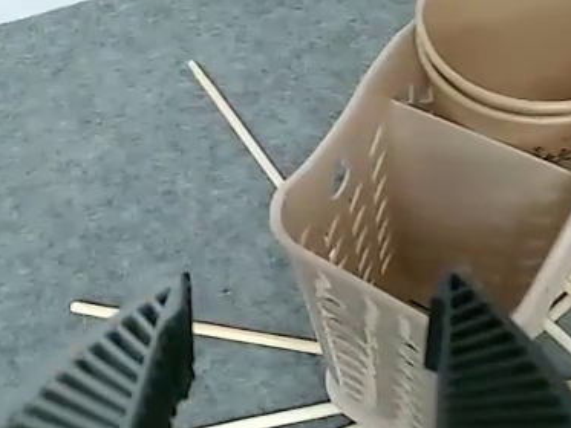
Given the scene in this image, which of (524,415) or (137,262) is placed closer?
(524,415)

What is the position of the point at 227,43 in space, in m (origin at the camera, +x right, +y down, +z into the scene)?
(-0.041, -0.120, 0.479)

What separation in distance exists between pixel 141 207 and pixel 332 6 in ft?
0.639

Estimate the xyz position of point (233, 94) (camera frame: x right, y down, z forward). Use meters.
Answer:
(-0.035, -0.081, 0.461)

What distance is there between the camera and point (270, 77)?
0.462 metres

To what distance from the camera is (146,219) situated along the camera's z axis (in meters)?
0.424

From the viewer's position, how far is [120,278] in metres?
0.409

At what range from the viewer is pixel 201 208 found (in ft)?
1.390

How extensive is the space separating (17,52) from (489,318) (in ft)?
1.525

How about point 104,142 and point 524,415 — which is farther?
point 104,142

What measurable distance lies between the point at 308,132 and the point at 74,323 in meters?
0.183

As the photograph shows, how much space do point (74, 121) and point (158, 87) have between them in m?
0.061

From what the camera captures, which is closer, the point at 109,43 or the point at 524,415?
the point at 524,415

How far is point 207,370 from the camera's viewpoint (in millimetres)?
379

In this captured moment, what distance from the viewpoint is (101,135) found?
17.92 inches

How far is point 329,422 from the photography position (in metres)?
0.367

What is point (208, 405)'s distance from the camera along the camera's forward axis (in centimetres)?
37.4
